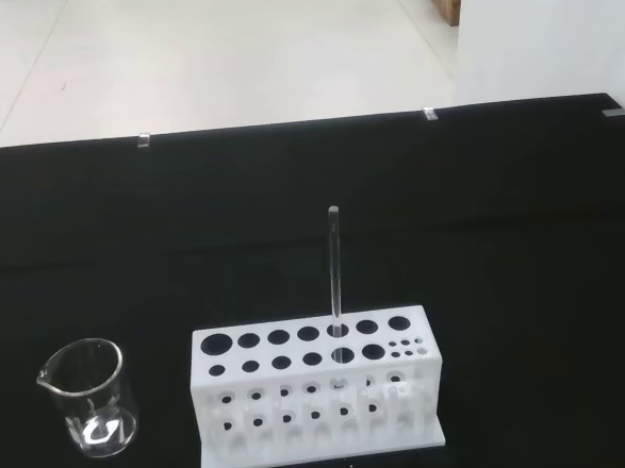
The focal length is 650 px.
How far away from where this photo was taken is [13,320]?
0.773m

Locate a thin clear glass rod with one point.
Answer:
(333,268)

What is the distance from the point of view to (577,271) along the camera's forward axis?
0.809 meters

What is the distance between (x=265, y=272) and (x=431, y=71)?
2408 millimetres

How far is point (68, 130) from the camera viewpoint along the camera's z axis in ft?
8.849

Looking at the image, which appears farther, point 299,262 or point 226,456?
point 299,262

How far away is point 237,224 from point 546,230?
1.374 feet

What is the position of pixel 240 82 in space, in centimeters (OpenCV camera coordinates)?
(-33.2, -69.8, 299.6)

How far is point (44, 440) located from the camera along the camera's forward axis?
2.095 ft

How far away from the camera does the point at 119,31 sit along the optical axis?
139.57 inches

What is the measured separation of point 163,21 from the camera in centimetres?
363.6

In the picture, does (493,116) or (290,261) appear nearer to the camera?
(290,261)

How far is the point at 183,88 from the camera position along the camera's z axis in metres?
2.970

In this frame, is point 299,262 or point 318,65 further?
point 318,65

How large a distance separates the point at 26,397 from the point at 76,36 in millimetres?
3235

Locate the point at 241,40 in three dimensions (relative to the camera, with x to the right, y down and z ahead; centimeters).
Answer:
(-36.9, -100.1, 338.4)

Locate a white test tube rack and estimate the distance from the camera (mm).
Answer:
[315,394], 615 mm

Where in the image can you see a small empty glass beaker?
[87, 396]

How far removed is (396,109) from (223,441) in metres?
2.293

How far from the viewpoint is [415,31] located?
3406 mm
